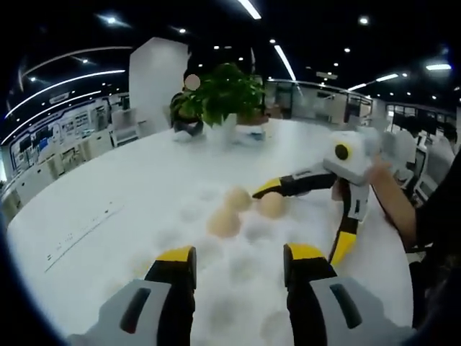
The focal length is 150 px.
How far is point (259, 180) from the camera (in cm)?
36.0
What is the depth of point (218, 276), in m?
0.129
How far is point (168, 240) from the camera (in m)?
0.166
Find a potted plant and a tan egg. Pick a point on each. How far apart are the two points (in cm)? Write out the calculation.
Potted plant: pixel (229, 94), depth ≈ 48.3 cm
Tan egg: pixel (272, 203), depth ≈ 20.8 cm
Offset across the image ≈ 33.5 cm
Depth offset = 48.3 - 20.8 = 27.5 cm
Total distance = sqrt(offset across the image^2 + depth offset^2) = sqrt(33.5^2 + 27.5^2) = 43.3 cm
